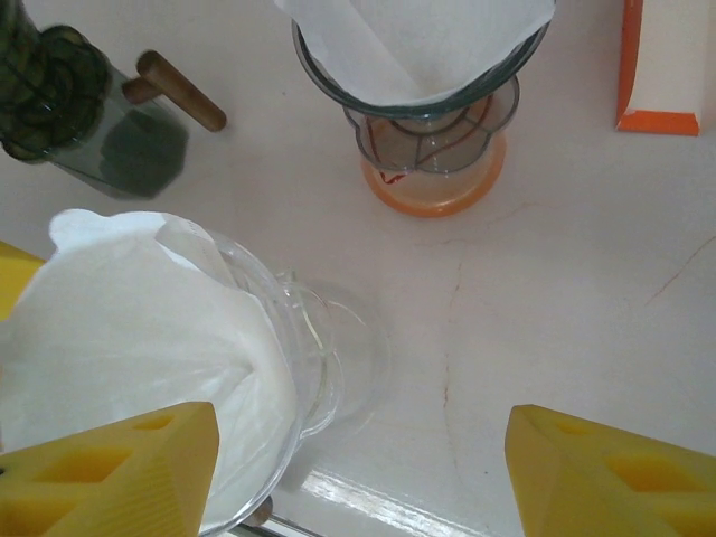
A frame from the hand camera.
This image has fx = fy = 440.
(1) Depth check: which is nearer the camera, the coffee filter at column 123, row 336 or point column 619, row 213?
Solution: coffee filter at column 123, row 336
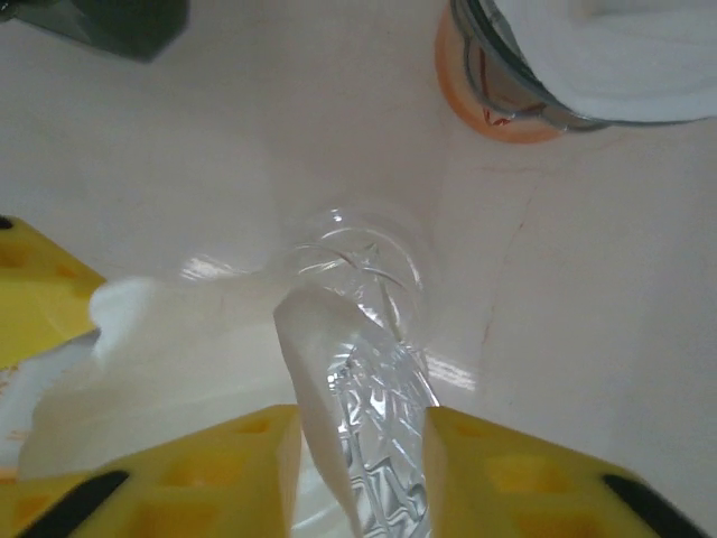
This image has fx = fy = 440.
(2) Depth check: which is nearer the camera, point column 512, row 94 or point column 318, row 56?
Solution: point column 512, row 94
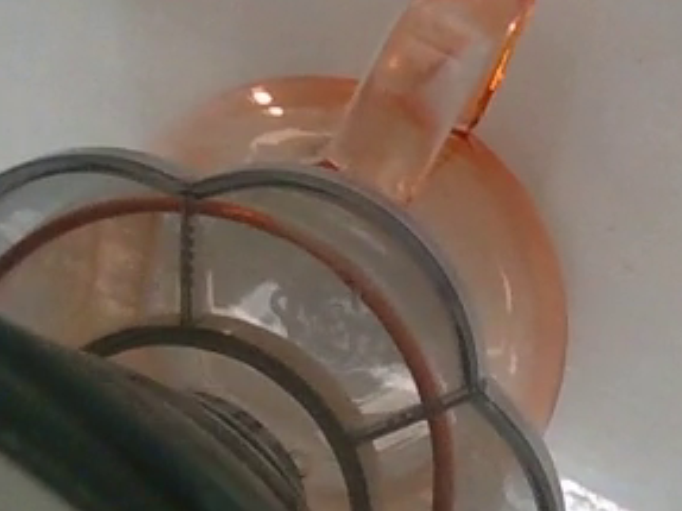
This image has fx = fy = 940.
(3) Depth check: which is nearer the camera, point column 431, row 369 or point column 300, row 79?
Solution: point column 431, row 369
